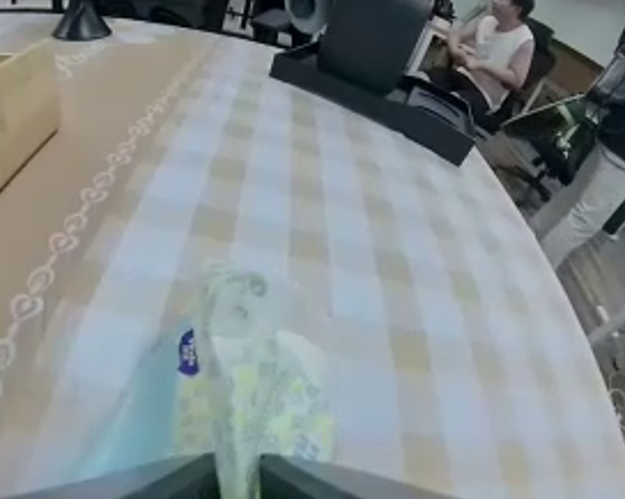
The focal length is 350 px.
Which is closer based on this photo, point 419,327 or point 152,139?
point 419,327

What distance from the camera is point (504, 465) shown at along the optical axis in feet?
0.605

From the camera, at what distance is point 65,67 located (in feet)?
1.148

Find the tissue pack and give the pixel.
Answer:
(249, 366)

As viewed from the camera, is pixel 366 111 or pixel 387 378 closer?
pixel 387 378

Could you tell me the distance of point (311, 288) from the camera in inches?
8.95

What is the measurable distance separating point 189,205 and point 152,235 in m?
0.042

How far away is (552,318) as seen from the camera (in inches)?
12.39

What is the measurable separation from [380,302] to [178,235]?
0.145 m

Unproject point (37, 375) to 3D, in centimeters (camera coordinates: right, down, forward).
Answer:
(-12.8, 5.8, 12.5)

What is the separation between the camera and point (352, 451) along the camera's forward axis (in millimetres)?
160

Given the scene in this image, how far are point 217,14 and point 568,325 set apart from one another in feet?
2.860

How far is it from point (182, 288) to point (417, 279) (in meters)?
0.177

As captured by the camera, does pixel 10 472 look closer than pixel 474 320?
Yes

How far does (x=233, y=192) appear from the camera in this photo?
0.883 feet

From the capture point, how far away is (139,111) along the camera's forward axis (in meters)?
0.316

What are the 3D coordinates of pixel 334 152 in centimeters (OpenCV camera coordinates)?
(2.5, -10.3, 37.5)

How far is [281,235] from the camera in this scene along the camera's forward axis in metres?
0.253
